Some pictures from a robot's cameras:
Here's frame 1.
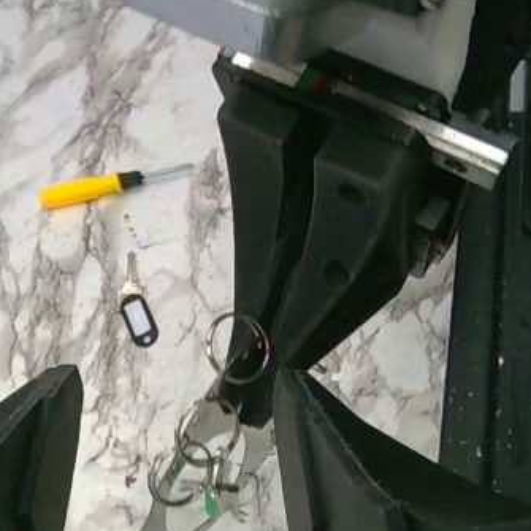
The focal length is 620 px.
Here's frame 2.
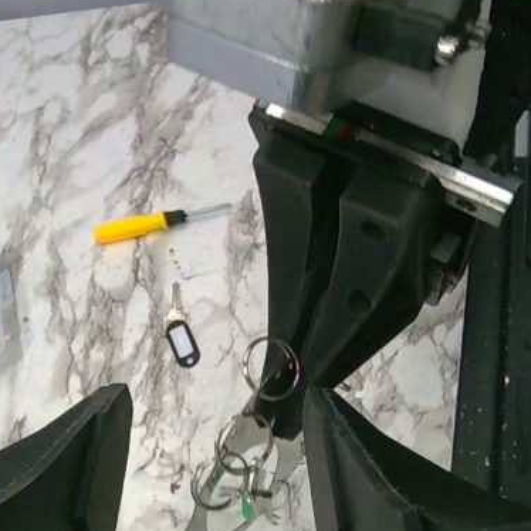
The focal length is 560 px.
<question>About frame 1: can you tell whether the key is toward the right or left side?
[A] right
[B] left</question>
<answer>B</answer>
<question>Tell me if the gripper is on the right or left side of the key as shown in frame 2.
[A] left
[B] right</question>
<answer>B</answer>
